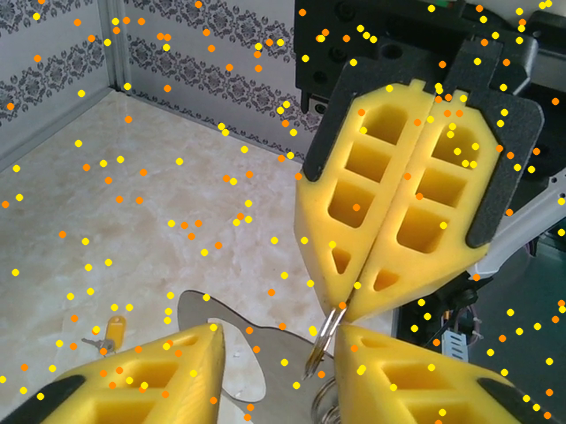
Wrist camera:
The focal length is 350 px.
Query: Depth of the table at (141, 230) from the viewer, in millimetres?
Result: 574 millimetres
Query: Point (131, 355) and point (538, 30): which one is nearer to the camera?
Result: Point (131, 355)
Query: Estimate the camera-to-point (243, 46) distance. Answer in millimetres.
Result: 710 millimetres
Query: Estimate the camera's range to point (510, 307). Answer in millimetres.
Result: 635 millimetres
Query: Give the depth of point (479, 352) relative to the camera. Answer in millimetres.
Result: 561 millimetres
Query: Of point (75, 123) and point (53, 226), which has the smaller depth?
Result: Point (53, 226)
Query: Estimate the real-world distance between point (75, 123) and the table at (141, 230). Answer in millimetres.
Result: 308 millimetres
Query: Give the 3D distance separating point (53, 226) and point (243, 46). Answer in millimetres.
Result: 491 millimetres
